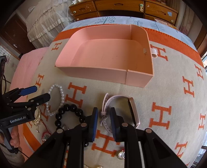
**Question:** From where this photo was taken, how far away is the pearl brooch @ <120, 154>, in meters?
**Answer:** ~0.099 m

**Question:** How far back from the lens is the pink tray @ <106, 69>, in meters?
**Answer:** ~0.106 m

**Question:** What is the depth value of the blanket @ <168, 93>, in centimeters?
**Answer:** ~11.5 cm

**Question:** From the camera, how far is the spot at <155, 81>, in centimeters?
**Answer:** ~12.8 cm

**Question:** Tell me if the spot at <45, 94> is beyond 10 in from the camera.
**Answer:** no

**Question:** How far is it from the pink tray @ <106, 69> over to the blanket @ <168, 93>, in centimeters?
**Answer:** ~12.7 cm

